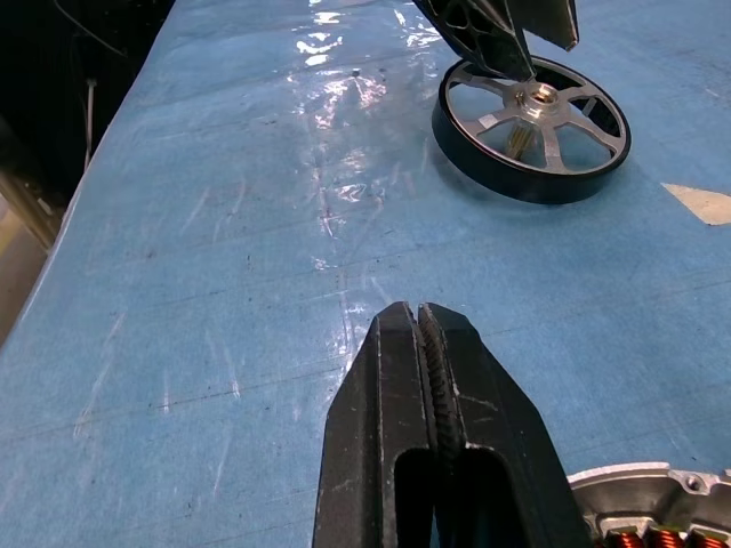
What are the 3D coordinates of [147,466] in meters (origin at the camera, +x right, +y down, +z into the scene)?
(-0.060, 0.054, 0.127)

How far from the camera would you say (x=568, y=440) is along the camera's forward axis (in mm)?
121

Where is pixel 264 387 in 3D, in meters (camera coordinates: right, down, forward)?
(-0.030, 0.034, 0.141)

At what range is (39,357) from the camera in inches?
6.32

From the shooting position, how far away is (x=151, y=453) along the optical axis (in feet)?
0.426

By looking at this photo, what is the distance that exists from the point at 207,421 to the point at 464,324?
9.0cm

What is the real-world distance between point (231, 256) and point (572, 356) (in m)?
0.132

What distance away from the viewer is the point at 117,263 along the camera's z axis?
0.631ft

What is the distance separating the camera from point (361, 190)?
0.209m

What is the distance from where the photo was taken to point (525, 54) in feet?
0.603

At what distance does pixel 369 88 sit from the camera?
27.9 centimetres

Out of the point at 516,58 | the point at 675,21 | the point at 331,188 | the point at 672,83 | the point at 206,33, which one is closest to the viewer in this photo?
the point at 516,58

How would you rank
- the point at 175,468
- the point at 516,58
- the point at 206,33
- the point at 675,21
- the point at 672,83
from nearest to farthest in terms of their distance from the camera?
the point at 175,468, the point at 516,58, the point at 672,83, the point at 675,21, the point at 206,33

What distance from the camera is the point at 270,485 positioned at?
12.0 cm

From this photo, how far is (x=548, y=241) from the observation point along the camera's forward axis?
174 mm

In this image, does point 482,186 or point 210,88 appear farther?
point 210,88

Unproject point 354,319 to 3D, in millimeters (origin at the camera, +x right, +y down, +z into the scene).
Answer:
(-2, 14, 156)

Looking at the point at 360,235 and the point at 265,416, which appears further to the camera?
the point at 360,235

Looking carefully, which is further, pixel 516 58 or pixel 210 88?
pixel 210 88

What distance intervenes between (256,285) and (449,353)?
112mm

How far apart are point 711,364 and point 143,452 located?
0.168 meters

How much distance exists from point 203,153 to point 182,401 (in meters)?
0.156

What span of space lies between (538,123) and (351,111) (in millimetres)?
113
